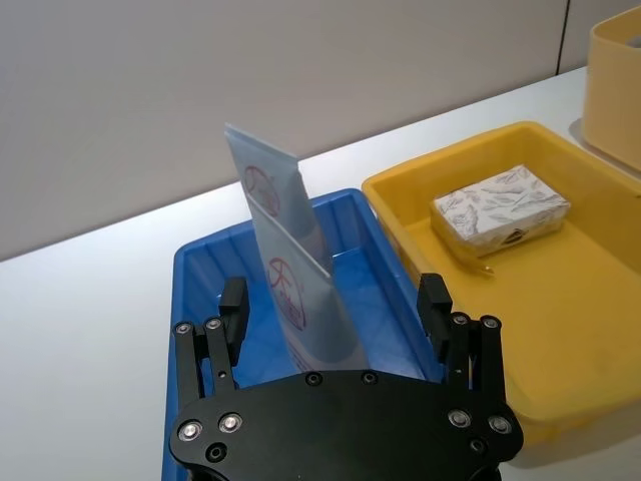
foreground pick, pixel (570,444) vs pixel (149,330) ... pixel (570,444)
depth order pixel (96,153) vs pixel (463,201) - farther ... pixel (96,153)
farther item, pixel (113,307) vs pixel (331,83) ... pixel (331,83)
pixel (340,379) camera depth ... 12.0 cm
